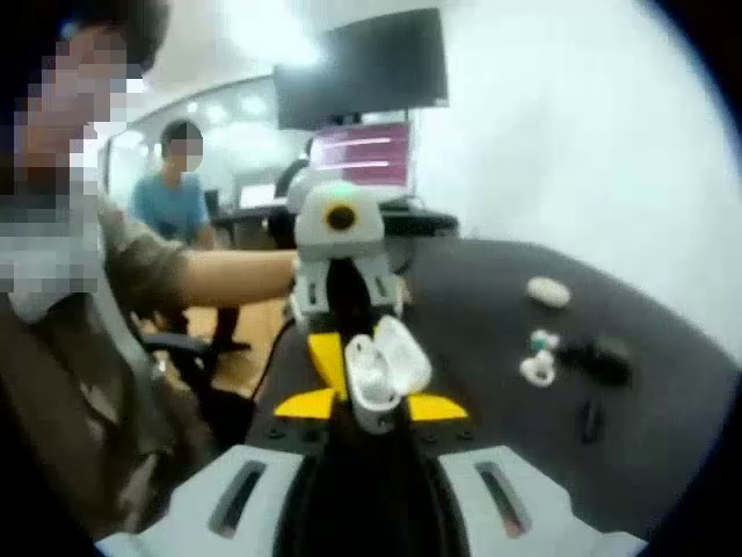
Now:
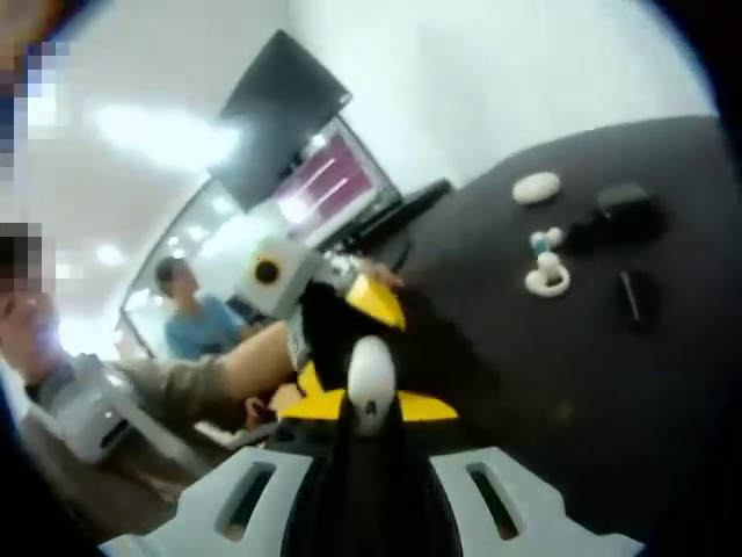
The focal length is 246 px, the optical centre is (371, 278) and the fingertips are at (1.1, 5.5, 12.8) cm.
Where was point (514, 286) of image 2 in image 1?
[507, 359]
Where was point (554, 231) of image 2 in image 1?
[553, 338]
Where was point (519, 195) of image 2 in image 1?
[534, 289]
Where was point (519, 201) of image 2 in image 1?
[532, 294]
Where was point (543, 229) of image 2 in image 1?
[545, 331]
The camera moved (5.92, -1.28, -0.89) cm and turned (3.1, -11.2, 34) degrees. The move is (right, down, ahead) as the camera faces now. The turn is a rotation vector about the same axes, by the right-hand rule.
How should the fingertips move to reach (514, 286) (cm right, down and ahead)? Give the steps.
In image 1: (507, 359)
Lens distortion: too large to triangulate
Estimated depth ≈ 14.8 cm
Right of the camera ≈ 9.8 cm
Down from the camera ≈ 0.5 cm
Offset = (right, down, depth) − fingertips = (9.8, 0.5, 14.8) − (1.1, 5.5, 12.8) = (8.7, -5.0, 2.0) cm
If I closed now, would that point be between the fingertips? no
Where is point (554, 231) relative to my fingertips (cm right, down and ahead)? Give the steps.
In image 1: (553, 338)
Lens distortion: too large to triangulate
Estimated depth ≈ 14.0 cm
Right of the camera ≈ 13.4 cm
Down from the camera ≈ -3.4 cm
Offset = (right, down, depth) − fingertips = (13.4, -3.4, 14.0) − (1.1, 5.5, 12.8) = (12.3, -8.9, 1.2) cm
If I closed now, would that point be between the fingertips? no
